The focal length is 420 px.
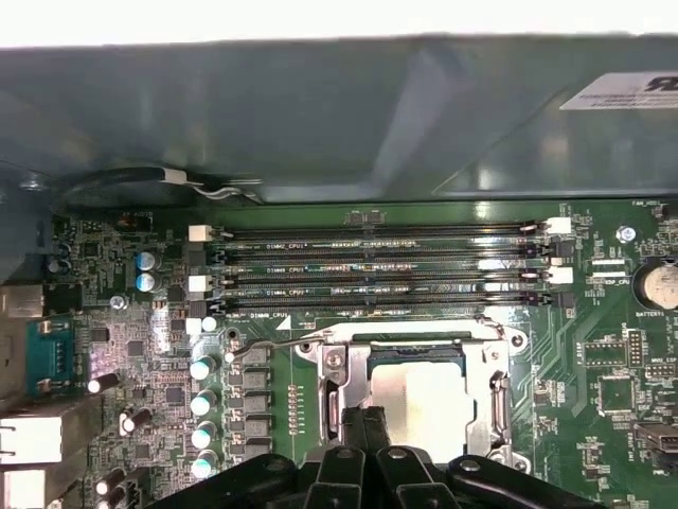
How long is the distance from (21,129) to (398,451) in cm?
12.4

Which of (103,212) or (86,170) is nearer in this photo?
(86,170)

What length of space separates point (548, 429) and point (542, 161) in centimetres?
12.5

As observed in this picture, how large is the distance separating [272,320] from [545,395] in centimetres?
12.7

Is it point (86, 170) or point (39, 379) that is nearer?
point (86, 170)

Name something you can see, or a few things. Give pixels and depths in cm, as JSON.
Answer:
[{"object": "socket", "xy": [413, 337], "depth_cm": 18.5}, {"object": "cpu", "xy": [424, 387], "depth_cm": 18.0}, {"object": "green board", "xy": [614, 393], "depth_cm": 18.9}]

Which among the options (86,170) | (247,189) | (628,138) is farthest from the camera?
(247,189)

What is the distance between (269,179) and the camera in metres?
0.158

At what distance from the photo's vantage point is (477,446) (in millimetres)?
180

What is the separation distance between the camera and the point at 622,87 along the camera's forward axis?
0.078m

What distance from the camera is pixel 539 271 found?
18.1 cm

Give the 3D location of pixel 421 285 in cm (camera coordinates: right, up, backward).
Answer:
(3.7, -1.1, -18.7)

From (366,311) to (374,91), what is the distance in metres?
0.119

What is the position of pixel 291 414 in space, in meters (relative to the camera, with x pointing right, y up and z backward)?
(-0.020, -0.068, -0.186)

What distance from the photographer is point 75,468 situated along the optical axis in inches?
6.91

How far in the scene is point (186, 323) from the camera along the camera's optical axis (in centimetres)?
18.5

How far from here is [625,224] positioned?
0.629 ft

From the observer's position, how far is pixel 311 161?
0.436 feet
